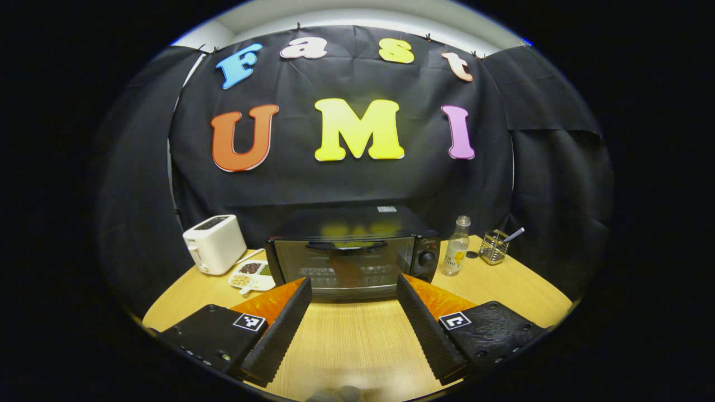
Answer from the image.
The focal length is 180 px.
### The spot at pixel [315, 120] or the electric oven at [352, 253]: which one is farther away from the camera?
The spot at pixel [315, 120] is farther.

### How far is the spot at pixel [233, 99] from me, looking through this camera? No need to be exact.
That's 20 inches.

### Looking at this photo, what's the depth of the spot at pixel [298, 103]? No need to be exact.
About 22 inches.

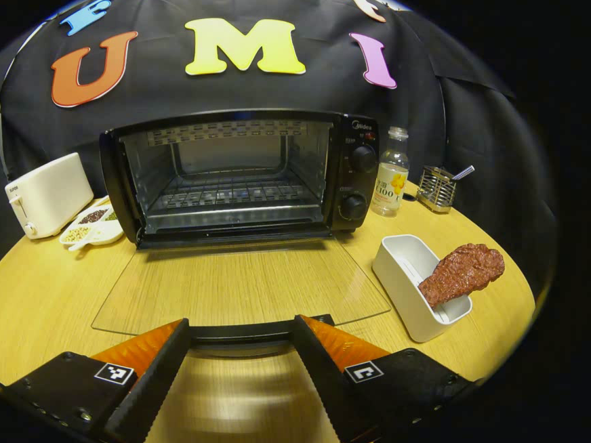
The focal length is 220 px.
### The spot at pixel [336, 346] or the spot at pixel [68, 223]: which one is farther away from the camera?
The spot at pixel [68, 223] is farther.

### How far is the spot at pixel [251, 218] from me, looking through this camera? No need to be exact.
That's 11 inches.

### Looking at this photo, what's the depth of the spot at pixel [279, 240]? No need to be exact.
About 11 inches.

